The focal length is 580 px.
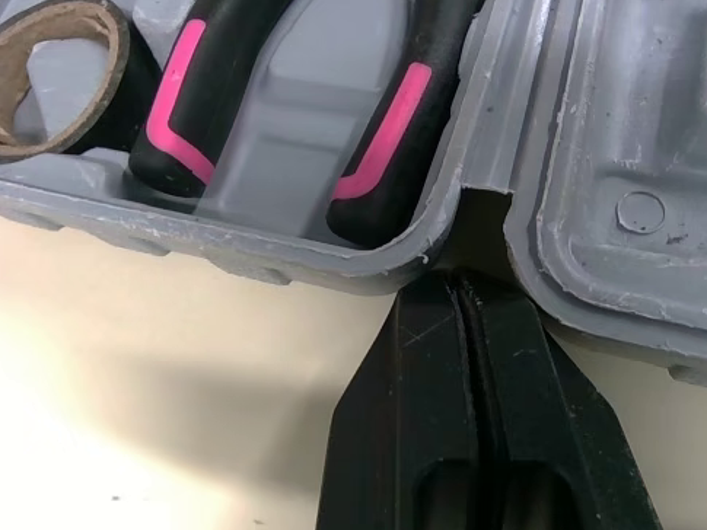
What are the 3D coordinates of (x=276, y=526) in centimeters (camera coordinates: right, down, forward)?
(-1.3, 4.4, 9.8)

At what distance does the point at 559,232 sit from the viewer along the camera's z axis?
77mm

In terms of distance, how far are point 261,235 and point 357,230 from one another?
0.01 metres

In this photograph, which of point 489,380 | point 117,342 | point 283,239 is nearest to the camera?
point 489,380

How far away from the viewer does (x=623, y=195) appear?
9.1 centimetres

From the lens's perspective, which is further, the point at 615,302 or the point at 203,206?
the point at 203,206

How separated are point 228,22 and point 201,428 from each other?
2.99 inches

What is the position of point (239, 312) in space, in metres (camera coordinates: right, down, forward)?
(-0.021, 0.009, 0.110)

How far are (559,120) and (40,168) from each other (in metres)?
0.09

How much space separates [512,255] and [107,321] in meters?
0.08

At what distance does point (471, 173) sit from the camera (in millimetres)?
83

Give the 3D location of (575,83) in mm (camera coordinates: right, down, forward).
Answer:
(34, -28, 85)

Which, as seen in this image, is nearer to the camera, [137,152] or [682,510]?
[682,510]

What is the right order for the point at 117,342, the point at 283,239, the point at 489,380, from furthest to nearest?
1. the point at 117,342
2. the point at 283,239
3. the point at 489,380

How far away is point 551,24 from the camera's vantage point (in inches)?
3.55

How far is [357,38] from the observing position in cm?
11.3

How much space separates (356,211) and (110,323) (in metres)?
0.06

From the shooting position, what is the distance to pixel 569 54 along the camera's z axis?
8.8 centimetres

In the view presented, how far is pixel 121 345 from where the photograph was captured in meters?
0.12

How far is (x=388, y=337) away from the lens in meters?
0.07

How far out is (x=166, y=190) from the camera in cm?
10.5

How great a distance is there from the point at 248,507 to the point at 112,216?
5.4 centimetres

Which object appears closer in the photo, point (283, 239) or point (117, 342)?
point (283, 239)
